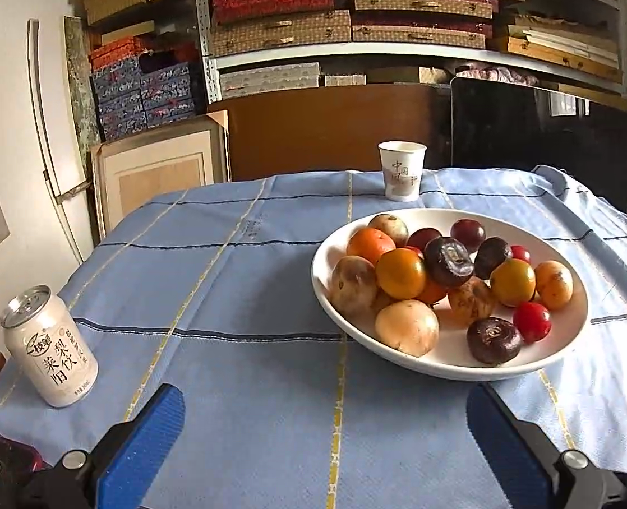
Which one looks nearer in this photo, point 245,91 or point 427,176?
point 427,176

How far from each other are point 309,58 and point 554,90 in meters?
1.040

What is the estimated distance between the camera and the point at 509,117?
109.3 centimetres

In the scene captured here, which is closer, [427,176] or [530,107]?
[427,176]

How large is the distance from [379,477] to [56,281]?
4.829ft

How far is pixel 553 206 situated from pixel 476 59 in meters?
0.998

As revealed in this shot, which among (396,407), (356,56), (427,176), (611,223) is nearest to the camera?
(396,407)

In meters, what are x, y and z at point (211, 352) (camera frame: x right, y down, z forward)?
(-0.085, 0.080, 0.269)

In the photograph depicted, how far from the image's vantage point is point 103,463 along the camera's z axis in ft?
0.194

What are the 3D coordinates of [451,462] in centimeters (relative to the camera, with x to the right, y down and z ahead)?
(8.2, 12.1, 16.5)

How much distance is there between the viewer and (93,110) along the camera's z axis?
4.292ft

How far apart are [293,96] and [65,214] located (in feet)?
3.508

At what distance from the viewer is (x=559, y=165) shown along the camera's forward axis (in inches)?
44.57

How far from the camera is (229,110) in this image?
4.167 feet

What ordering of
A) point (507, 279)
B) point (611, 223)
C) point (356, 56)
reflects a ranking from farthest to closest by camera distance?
1. point (356, 56)
2. point (611, 223)
3. point (507, 279)

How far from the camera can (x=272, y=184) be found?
618 millimetres

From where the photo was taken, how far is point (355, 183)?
1.955ft

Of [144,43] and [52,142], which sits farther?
[144,43]

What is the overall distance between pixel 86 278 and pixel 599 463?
55.2 cm

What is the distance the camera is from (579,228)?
1.300 ft

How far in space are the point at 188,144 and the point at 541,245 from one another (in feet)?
4.188

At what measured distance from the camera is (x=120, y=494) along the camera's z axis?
0.058 m

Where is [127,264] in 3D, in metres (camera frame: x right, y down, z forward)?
(-0.247, 0.008, 0.412)
